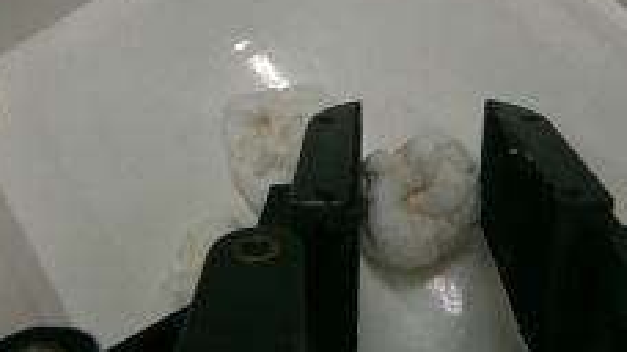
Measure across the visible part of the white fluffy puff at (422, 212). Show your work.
Real span ≈ 2.0 cm
Edges: (422, 136), (422, 265)
Span in the image = 265 − 136 = 129 px
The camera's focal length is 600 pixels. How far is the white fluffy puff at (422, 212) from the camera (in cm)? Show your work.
Distance from the camera = focal length × real span / span in the image = 600 × 2.0 / 129 = 9.3 cm
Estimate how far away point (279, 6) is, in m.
0.142
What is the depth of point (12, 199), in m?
0.121
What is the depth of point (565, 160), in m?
0.076
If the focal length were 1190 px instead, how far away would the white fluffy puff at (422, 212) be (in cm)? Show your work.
Distance from the camera = focal length × real span / span in the image = 1190 × 2.0 / 129 = 18.4 cm
